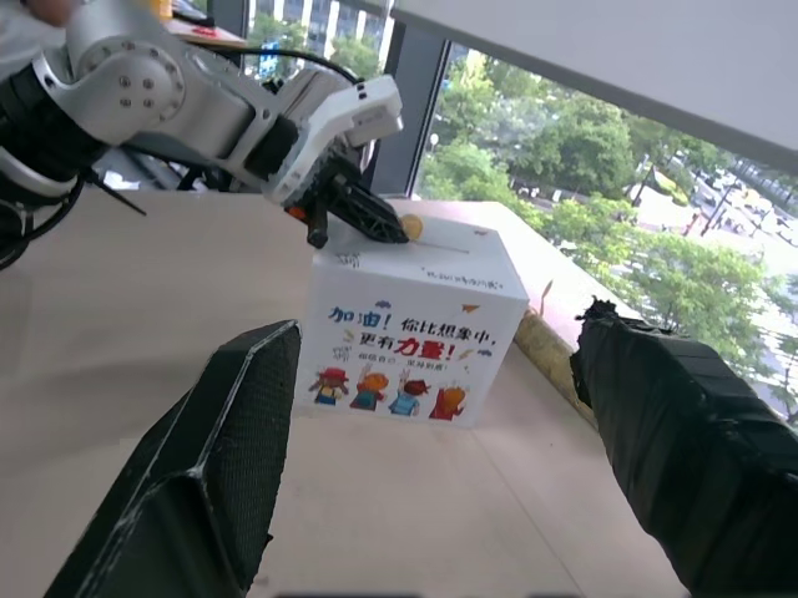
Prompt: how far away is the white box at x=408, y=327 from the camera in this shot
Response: 39 centimetres.

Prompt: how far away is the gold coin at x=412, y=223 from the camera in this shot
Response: 43 centimetres.

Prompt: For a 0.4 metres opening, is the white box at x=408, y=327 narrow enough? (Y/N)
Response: Y.

